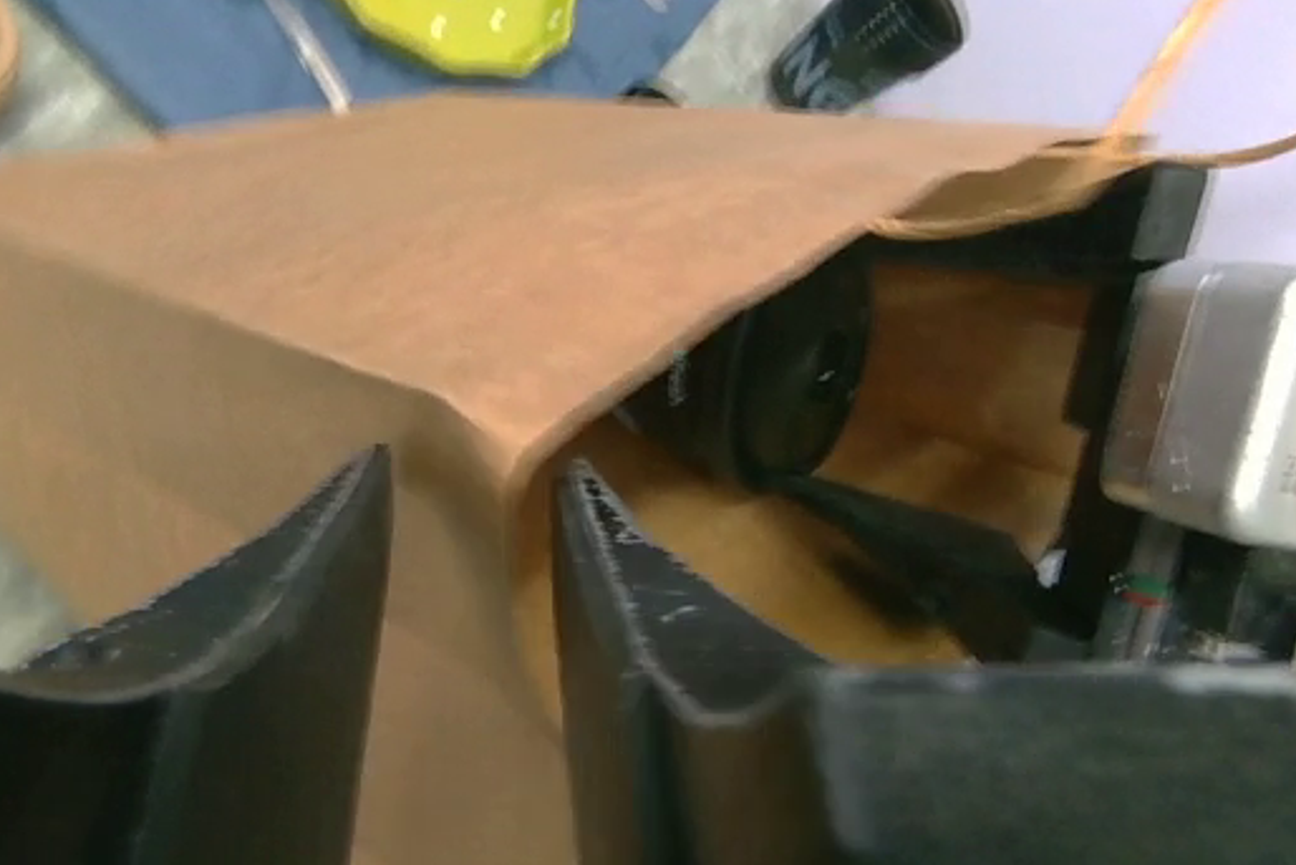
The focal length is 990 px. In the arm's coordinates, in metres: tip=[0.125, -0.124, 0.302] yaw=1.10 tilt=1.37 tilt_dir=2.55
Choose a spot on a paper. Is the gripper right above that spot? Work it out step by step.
Paper: pixel (470, 477)
Spot straight below the gripper: (469, 474)
Error right in the picture ≈ -0.004 m
Error up in the picture ≈ -0.004 m
Picture right, in the arm's axes = (cos(yaw), sin(yaw)) = (cos(1.10), sin(1.10)) = (0.454, 0.891)
Picture up, in the arm's axes = (-sin(yaw), cos(yaw)) = (-0.891, 0.454)
Move = error right × picture right + error up × picture up = -0.004 × (0.454, 0.891) + (-0.004) × (-0.891, 0.454) = (0.002, -0.005) m
New position = tip + move = (0.125, -0.124) + (0.002, -0.005) = (0.127, -0.129) m
Length of the move = √(0.002² + (-0.005)²) = 0.005 m
Lined up (within 0.02 m)? 0.005 < 0.02, so yes
